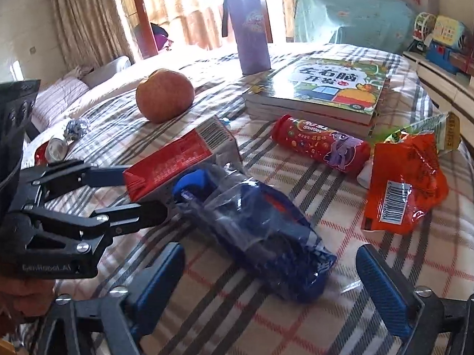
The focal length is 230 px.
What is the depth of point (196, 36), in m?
2.913
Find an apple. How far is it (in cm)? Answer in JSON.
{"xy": [164, 99], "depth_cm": 28.7}
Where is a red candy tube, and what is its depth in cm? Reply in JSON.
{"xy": [320, 145], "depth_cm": 18.1}
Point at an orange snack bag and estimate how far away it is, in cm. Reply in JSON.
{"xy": [405, 180], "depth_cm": 11.5}
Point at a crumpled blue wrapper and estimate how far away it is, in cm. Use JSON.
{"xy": [261, 219], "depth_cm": 10.7}
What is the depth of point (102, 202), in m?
0.200
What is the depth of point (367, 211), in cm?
13.7
